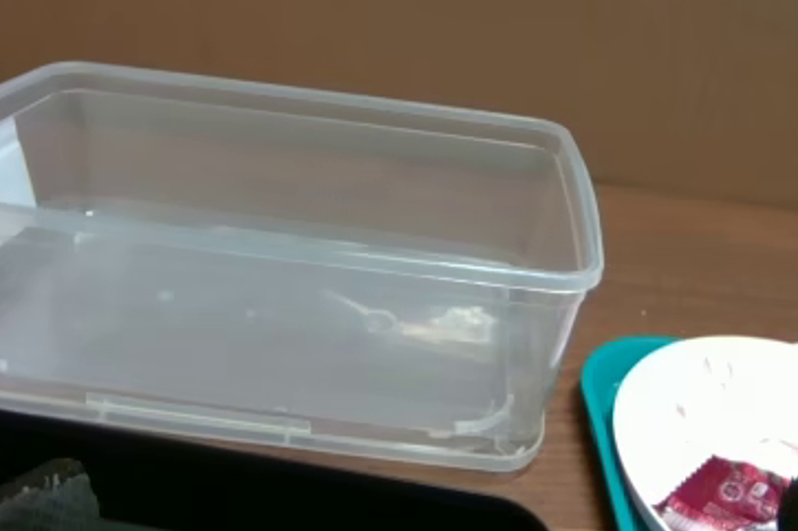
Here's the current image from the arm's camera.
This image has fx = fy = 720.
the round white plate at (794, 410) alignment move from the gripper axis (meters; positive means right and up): [+0.183, -0.166]
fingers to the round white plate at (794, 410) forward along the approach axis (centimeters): 22.4
